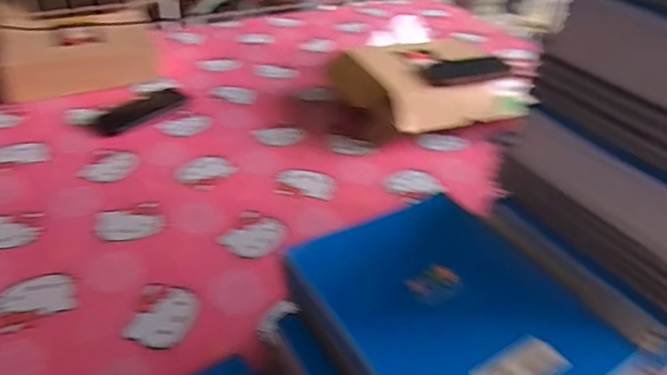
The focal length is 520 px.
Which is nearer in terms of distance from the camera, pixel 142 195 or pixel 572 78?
pixel 572 78

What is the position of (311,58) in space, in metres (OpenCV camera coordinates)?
(-0.051, -0.298, 1.197)

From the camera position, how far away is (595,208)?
49.4 cm

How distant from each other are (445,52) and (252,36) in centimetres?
48.3

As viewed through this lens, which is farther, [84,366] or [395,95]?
[395,95]

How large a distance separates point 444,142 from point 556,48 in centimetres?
41.1

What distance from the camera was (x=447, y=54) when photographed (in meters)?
1.05

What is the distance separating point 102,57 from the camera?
3.164 ft

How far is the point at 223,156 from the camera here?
2.722 ft

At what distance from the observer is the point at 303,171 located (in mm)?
803

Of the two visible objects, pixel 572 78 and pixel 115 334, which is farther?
pixel 115 334

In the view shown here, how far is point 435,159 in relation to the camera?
85.9cm

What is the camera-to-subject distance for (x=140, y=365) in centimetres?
52.5

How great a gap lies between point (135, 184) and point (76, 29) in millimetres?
446

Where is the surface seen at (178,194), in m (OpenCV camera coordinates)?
(-0.223, 0.010, 0.745)

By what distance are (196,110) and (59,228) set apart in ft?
1.15

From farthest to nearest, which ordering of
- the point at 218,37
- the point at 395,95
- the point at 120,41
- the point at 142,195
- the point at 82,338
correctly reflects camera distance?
1. the point at 218,37
2. the point at 120,41
3. the point at 395,95
4. the point at 142,195
5. the point at 82,338

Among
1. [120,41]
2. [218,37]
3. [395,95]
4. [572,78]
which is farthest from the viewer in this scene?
[218,37]

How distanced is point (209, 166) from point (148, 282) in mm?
248

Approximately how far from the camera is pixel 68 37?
39.99 inches

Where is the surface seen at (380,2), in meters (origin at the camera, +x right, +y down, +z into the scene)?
(0.135, -0.538, 1.515)

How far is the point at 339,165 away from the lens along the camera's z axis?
0.84 meters

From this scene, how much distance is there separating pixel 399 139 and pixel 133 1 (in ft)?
2.68
